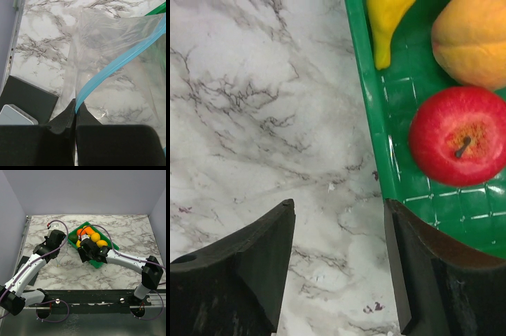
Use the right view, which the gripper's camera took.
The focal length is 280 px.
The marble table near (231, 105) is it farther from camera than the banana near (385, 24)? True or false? true
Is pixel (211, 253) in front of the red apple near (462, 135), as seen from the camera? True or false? true
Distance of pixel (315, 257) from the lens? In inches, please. That's 10.9 inches.
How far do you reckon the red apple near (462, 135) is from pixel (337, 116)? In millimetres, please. Approximately 116 millimetres.
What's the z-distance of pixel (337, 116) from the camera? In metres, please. Approximately 0.259 metres.
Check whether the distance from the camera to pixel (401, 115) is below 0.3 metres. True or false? true
